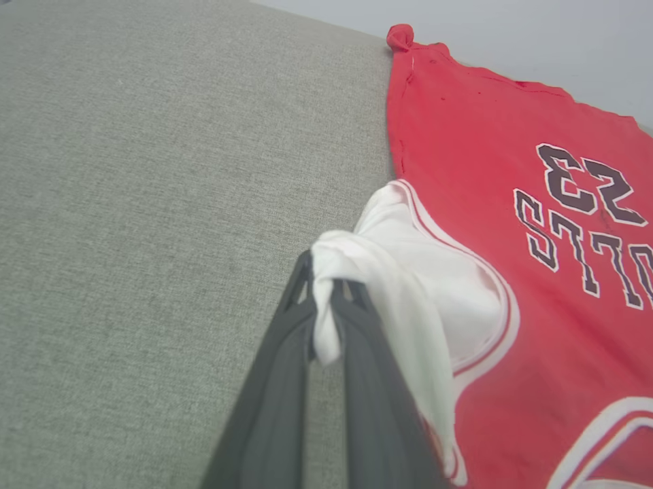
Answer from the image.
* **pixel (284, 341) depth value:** 70 millimetres
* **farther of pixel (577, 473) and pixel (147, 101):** pixel (147, 101)
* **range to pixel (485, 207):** 235 millimetres
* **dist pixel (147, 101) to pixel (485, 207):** 254 millimetres
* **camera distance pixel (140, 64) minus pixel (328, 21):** -297 millimetres
